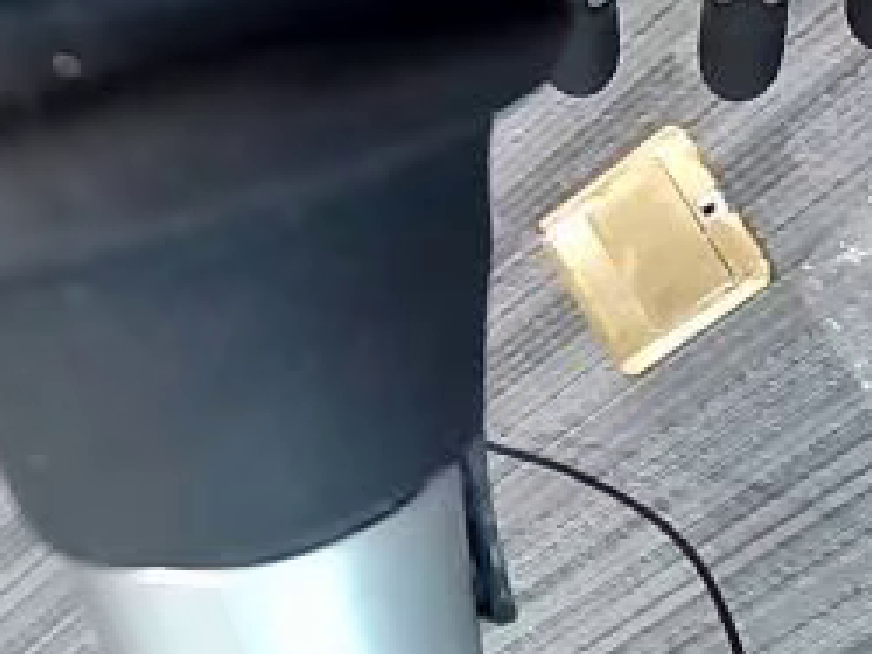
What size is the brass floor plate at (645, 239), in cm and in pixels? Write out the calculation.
Real span ≈ 11.4 cm
Edges: (602, 175), (705, 329)
Span in pixels = √((705 - 602)² + (329 - 175)²) = 185 px
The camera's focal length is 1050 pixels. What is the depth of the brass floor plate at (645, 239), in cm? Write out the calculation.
Depth = focal length · real span / span in pixels = 1050 · 11.4 / 185 = 64.7 cm
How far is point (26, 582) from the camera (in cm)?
85.8
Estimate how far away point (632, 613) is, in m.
0.68
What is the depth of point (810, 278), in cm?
63.0
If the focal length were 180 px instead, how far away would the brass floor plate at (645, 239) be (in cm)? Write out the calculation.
Depth = focal length · real span / span in pixels = 180 · 11.4 / 185 = 11.1 cm
